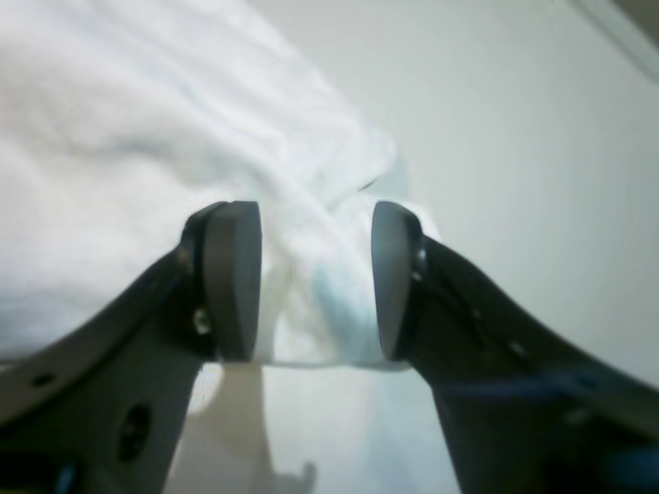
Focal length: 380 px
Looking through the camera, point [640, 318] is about 30.6 centimetres away.
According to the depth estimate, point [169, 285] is 8.0 centimetres from the camera.
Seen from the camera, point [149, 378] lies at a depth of 7.1 centimetres.
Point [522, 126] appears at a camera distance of 31.5 centimetres.
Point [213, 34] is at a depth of 23.5 centimetres.
